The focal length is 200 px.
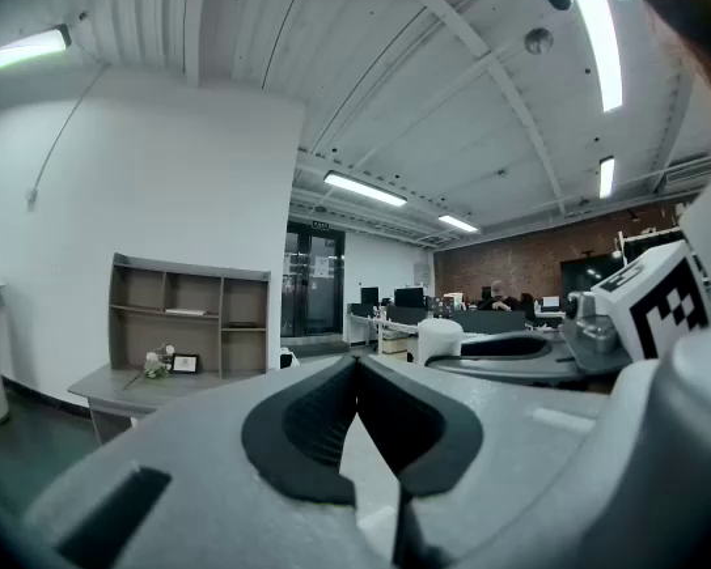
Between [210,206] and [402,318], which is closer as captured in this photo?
[210,206]

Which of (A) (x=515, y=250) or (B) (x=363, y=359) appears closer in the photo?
(B) (x=363, y=359)

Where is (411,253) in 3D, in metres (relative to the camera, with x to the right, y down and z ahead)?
(1.669, -0.914, 5.654)

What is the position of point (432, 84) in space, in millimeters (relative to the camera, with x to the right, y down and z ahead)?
(662, -1662, 1100)

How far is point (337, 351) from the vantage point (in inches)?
159.35

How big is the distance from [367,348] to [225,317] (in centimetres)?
379.3

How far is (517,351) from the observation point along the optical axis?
0.459 feet

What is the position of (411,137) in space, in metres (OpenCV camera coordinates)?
(0.650, -1.657, 1.838)

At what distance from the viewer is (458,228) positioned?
14.942ft

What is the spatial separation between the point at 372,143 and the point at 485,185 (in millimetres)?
2069

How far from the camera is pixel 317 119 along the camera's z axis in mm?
1577

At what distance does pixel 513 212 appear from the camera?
3496 mm

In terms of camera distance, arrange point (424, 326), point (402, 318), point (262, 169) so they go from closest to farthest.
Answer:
point (424, 326) < point (262, 169) < point (402, 318)

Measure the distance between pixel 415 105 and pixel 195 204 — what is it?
2004 mm

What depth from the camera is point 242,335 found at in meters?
1.095

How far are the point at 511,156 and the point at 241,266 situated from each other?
3265 mm

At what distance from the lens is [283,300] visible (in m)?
4.017

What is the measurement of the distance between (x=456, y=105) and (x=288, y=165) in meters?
1.689

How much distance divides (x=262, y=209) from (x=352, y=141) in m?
1.499

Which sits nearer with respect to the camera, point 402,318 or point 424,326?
point 424,326

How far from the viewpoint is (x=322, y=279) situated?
4481 millimetres

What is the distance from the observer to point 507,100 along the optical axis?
1.092 meters

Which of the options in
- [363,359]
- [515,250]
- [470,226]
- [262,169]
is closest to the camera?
[363,359]
